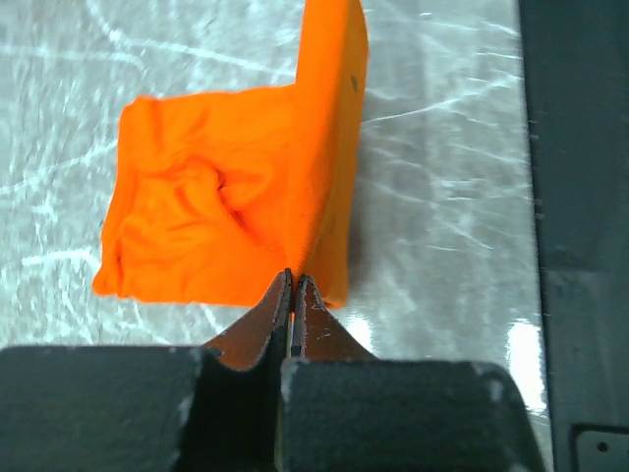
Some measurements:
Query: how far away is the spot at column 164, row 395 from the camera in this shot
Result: 3 cm
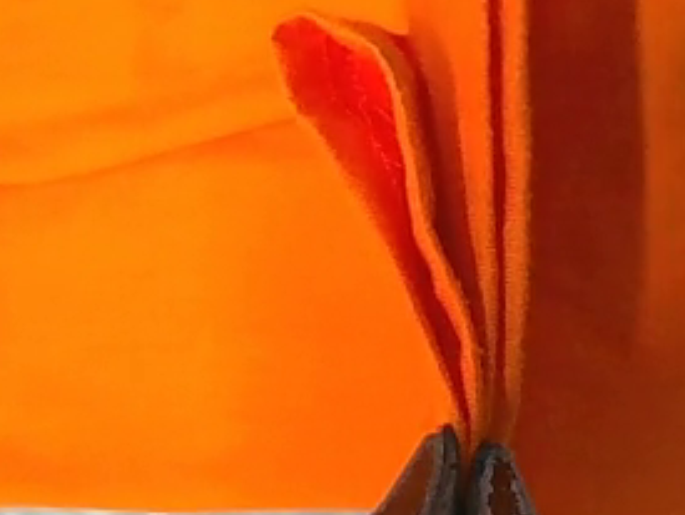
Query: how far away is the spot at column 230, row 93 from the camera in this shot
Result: 27 cm
